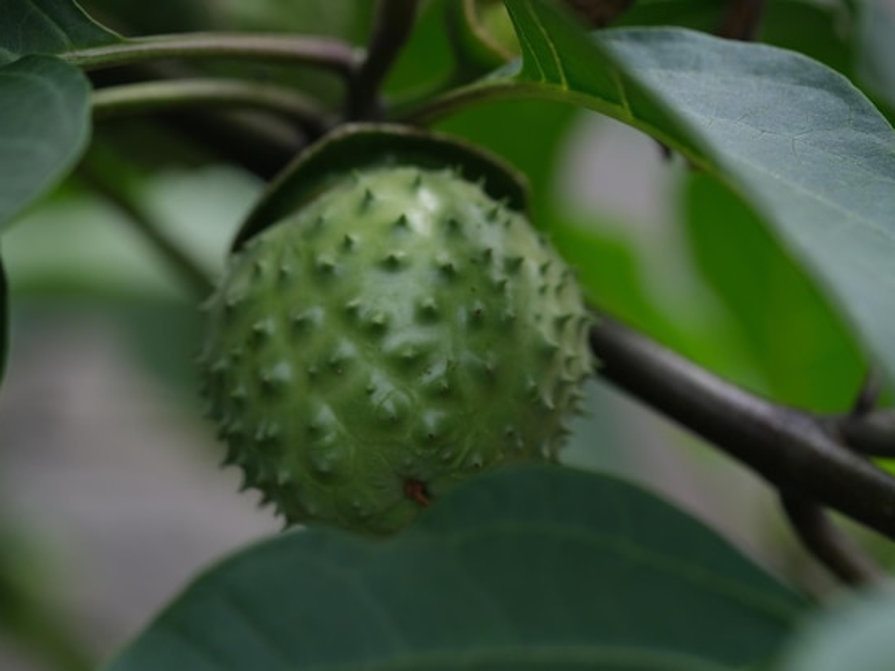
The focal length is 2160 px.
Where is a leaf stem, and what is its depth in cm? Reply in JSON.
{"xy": [221, 49], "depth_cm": 20.6}
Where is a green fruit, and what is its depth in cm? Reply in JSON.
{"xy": [393, 348], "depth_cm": 18.9}
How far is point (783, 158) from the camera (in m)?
0.178
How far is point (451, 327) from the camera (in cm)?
19.1
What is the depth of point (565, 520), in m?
0.159
